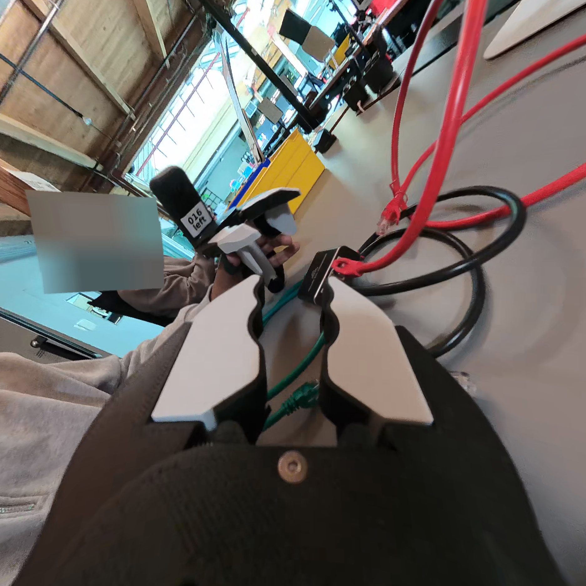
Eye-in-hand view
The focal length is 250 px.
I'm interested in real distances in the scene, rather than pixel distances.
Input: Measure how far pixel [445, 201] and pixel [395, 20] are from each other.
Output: approx 2.257m
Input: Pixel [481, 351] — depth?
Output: That's 0.122m.
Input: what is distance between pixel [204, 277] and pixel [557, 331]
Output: 1.093m
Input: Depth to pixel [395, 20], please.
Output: Approximately 1.614m.
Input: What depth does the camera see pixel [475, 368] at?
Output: Approximately 0.120m.
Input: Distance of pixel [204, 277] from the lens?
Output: Approximately 1.078m.
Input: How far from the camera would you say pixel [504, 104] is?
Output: 0.209m.
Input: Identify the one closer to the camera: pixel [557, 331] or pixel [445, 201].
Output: Pixel [557, 331], it seems.
